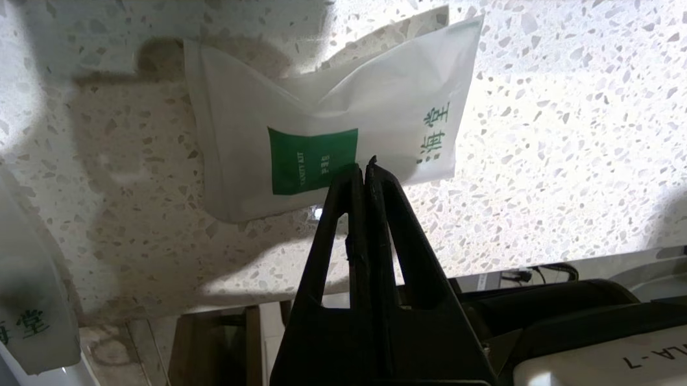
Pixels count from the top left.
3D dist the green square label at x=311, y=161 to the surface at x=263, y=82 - 3.2 cm
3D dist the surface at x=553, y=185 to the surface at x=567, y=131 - 2.5 cm
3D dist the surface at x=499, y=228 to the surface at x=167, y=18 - 15.7 cm
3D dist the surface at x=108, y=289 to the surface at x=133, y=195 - 4.7 cm
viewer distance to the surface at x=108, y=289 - 16.6 cm
